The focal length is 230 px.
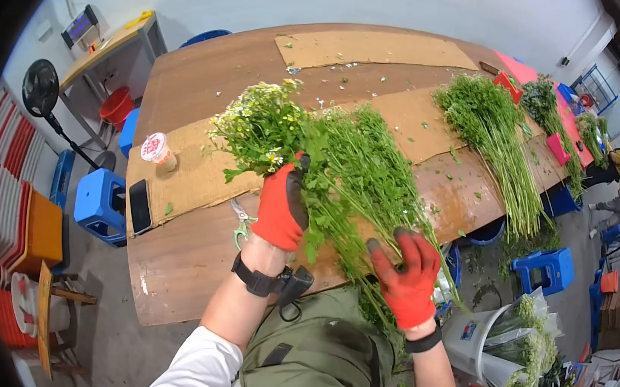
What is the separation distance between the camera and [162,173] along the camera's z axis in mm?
595

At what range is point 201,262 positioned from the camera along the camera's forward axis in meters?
0.532

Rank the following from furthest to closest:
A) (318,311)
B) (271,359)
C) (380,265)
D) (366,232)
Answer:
(366,232), (318,311), (271,359), (380,265)

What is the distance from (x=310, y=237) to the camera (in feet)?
0.973

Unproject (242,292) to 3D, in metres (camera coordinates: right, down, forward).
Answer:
(-0.093, 0.130, 0.280)

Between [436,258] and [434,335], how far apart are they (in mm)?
145

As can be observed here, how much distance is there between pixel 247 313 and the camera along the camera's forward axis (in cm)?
28.4

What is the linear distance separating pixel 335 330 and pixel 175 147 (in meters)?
0.692

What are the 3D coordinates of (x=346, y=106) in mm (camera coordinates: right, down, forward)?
(121, -299, 747)

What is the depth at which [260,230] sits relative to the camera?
0.280 metres

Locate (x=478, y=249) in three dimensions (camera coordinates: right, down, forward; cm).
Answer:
(121.8, 38.9, 132.0)

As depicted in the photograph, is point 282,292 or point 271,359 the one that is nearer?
point 282,292

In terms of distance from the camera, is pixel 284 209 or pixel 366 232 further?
pixel 366 232

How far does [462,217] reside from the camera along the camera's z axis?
622 millimetres

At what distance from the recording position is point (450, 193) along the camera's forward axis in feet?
2.162

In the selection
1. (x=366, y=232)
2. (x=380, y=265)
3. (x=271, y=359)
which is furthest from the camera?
(x=366, y=232)

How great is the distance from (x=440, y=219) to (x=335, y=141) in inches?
15.48

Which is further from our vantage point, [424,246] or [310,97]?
[310,97]

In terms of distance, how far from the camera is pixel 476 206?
0.640 meters

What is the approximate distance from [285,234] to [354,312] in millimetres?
487

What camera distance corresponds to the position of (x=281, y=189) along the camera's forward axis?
11.07 inches

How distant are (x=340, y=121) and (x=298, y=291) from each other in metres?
0.494

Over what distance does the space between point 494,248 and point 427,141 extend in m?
1.323
